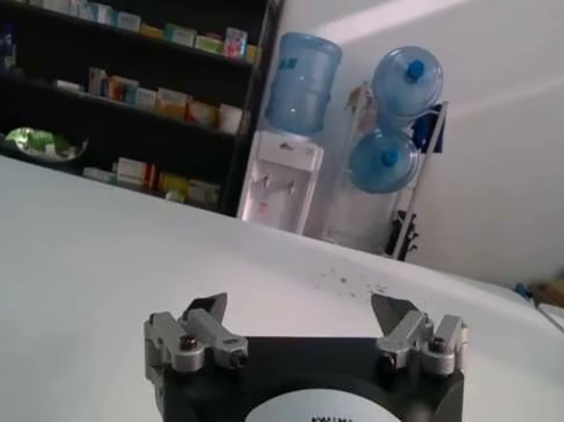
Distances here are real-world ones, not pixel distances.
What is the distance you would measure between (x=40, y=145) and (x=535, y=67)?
231.6cm

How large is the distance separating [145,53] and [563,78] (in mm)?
1979

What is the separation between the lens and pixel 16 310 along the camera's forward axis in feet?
1.057

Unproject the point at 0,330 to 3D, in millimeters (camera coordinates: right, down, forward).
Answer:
(-222, 94, 296)

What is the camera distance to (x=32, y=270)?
386 millimetres

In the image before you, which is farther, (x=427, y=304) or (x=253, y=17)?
(x=253, y=17)

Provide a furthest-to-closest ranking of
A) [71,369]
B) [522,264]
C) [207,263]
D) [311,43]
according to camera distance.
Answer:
[522,264], [311,43], [207,263], [71,369]

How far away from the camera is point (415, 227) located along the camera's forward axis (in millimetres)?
1975

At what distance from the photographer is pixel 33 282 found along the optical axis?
0.366 metres

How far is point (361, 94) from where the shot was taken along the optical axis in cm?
154.5

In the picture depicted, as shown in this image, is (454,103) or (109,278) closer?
(109,278)

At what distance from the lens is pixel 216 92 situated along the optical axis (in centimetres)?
188.0

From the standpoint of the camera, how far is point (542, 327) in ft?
1.852

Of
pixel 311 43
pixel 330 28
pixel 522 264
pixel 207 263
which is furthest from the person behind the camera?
pixel 522 264

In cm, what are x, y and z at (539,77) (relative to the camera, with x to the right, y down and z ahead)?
(119.3, -62.0, 175.3)

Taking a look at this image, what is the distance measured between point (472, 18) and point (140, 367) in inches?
78.23

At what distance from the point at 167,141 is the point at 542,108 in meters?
1.828

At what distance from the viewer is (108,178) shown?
1824 millimetres

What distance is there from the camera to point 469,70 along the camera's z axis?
177.0 cm

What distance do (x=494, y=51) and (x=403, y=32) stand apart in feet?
1.391

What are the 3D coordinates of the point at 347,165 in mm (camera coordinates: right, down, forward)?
(284, -197, 1655)

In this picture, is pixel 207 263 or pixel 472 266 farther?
pixel 472 266

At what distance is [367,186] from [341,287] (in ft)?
3.649
